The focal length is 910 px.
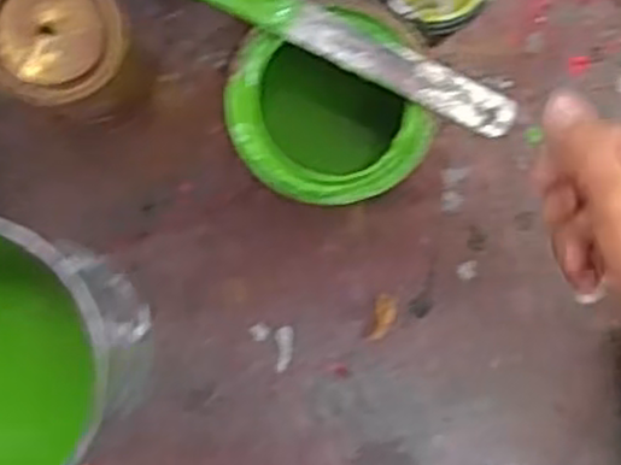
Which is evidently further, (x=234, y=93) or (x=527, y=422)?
(x=527, y=422)

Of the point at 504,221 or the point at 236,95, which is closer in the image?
the point at 236,95

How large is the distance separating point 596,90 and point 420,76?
0.20 metres

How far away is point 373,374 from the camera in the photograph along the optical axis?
1.993 ft

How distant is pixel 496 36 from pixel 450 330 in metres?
0.20

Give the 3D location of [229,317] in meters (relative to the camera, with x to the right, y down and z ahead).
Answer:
(-0.053, 0.056, 0.602)

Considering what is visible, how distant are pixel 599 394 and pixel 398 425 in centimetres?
13.5

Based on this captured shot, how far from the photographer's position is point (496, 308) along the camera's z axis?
607 mm

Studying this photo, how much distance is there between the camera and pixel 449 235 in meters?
0.60

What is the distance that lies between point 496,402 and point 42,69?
356mm

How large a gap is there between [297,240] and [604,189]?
23.3cm

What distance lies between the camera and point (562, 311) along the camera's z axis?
23.85 inches

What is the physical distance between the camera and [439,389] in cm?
60.8

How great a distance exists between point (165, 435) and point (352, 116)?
0.24 metres

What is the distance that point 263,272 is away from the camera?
1.973ft

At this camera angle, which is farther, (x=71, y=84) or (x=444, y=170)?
(x=444, y=170)

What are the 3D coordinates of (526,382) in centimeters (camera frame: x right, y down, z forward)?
(14.3, 9.9, 60.9)

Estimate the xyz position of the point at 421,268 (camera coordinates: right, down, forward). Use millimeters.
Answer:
(73, 23, 605)

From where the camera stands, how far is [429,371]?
0.61 m

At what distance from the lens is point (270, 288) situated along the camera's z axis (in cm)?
60.2

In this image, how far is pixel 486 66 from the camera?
0.61 metres
